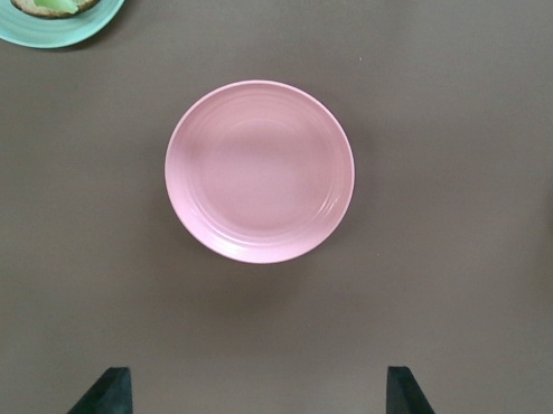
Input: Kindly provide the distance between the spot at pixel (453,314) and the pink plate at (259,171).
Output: 11.8in
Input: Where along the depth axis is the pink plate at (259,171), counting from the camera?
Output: 18.8in
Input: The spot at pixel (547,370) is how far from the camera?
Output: 21.9in
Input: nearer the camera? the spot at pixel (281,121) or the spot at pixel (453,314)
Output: the spot at pixel (281,121)
